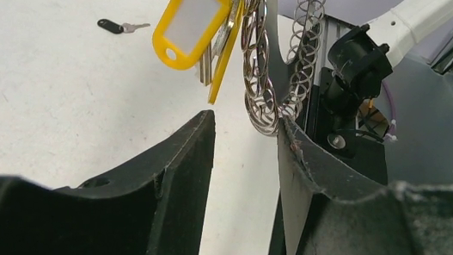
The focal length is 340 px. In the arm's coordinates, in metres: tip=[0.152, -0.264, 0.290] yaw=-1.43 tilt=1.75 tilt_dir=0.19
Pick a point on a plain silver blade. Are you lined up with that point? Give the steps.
Plain silver blade: at (205, 66)
Going straight down, the gripper lands at: (244, 120)
Error right in the image: about -0.022 m
Error up in the image: about 0.009 m
Image right, in the arm's axes = (cos(yaw), sin(yaw)) = (cos(-1.43), sin(-1.43)) = (0.140, -0.990)
Image up, in the arm's axes = (-sin(yaw), cos(yaw)) = (0.990, 0.140)
Move = error right * image right + error up * image up = -0.022 * (0.140, -0.990) + 0.009 * (0.990, 0.140) = (0.006, 0.023) m
New position = tip + move = (0.152, -0.264) + (0.006, 0.023) = (0.158, -0.241) m
Distance to move = sqrt(0.006^2 + 0.023^2) = 0.024 m
Lined up (within 0.02 m)? 0.024 >= 0.02, so no
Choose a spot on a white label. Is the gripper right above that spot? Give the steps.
White label: at (188, 20)
Going straight down, the gripper lands at: (244, 120)
Error right in the image: about -0.032 m
Error up in the image: about 0.015 m
Image right, in the arm's axes = (cos(yaw), sin(yaw)) = (cos(-1.43), sin(-1.43)) = (0.140, -0.990)
Image up, in the arm's axes = (-sin(yaw), cos(yaw)) = (0.990, 0.140)
Move = error right * image right + error up * image up = -0.032 * (0.140, -0.990) + 0.015 * (0.990, 0.140) = (0.010, 0.034) m
New position = tip + move = (0.152, -0.264) + (0.010, 0.034) = (0.162, -0.230) m
Distance to move = sqrt(0.010^2 + 0.034^2) = 0.035 m
Lined up (within 0.02 m)? 0.035 >= 0.02, so no
